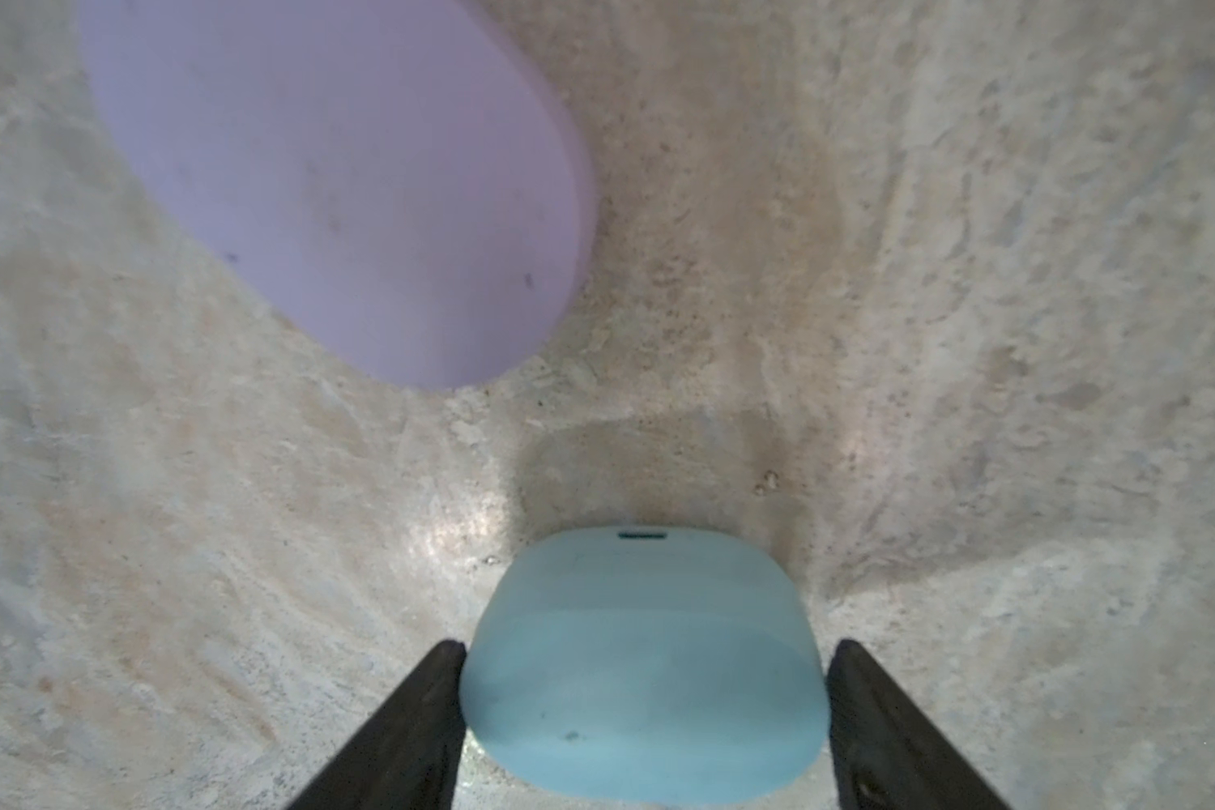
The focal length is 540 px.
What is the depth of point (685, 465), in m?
0.098
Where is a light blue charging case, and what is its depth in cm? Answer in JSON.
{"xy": [641, 679], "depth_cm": 8.3}
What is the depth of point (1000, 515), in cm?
9.6
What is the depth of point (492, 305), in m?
0.065
